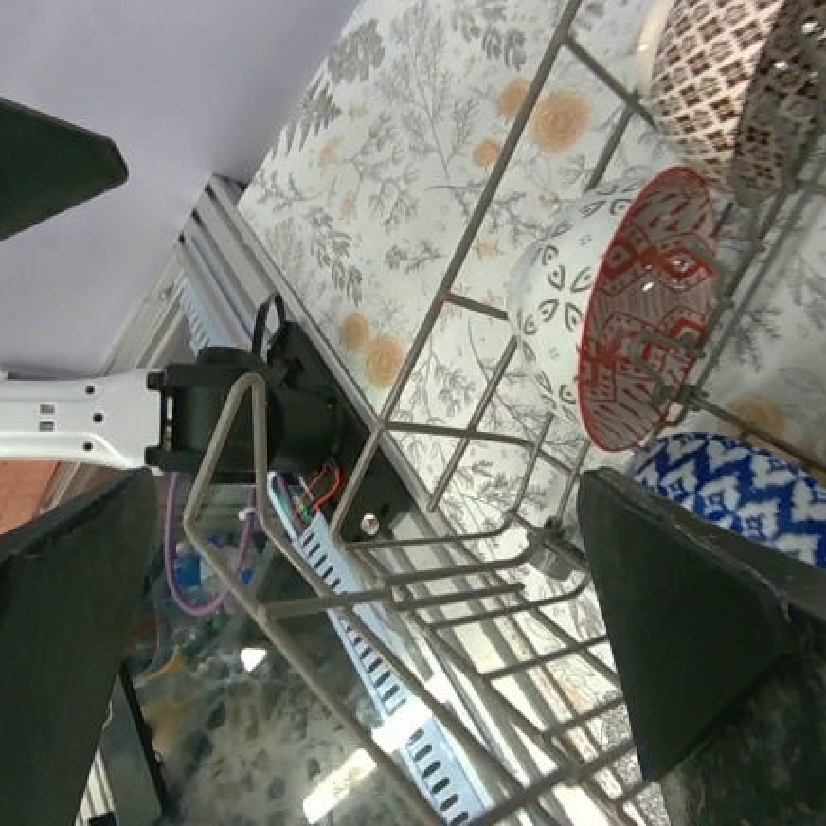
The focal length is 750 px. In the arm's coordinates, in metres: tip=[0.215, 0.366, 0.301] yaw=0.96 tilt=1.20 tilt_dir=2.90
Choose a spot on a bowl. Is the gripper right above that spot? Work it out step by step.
Bowl: at (732, 484)
Spot straight below the gripper: (776, 496)
Error right in the image ~ 0.015 m (as if seen from straight overhead; perspective puts the point's pixel left of the landing spot)
Error up in the image ~ 0.002 m
Image right, in the arm's axes = (cos(yaw), sin(yaw)) = (cos(0.96), sin(0.96)) = (0.574, 0.819)
Image up, in the arm's axes = (-sin(yaw), cos(yaw)) = (-0.819, 0.574)
Move = error right * image right + error up * image up = 0.015 * (0.574, 0.819) + 0.002 * (-0.819, 0.574) = (0.007, 0.013) m
Target = tip + move = (0.215, 0.366) + (0.007, 0.013) = (0.222, 0.379) m
Length of the move = sqrt(0.007**2 + 0.013**2) = 0.015 m
Lined up (within 0.02 m)? 0.015 < 0.02, so yes
